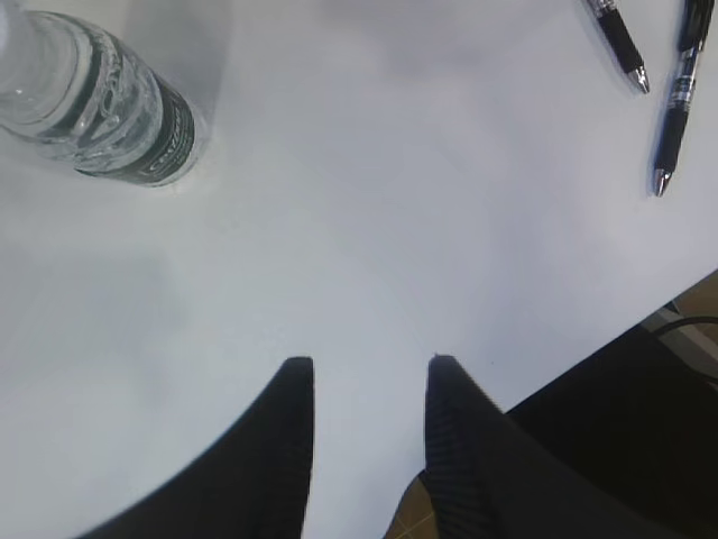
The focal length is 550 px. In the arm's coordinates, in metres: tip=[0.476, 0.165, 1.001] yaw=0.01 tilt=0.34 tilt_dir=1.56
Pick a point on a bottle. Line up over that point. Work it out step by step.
Bottle: at (81, 98)
Spot straight below the gripper: (362, 291)
Gap right in the image ≈ -0.109 m
Gap up in the image ≈ 0.086 m
Image right, in the arm's axes = (cos(yaw), sin(yaw)) = (cos(0.01), sin(0.01)) = (1.000, 0.010)
Image up, in the arm's axes = (-sin(yaw), cos(yaw)) = (-0.010, 1.000)
Move = gap right × image right + gap up × image up = -0.109 × (1.000, 0.010) + 0.086 × (-0.010, 1.000) = (-0.110, 0.085) m
Goal = tip + move = (0.476, 0.165) + (-0.110, 0.085) = (0.366, 0.250) m
Distance to move = √((-0.110)² + 0.085²) = 0.139 m
Lined up before moving (within 0.02 m)? 0.139 ≥ 0.02, so no
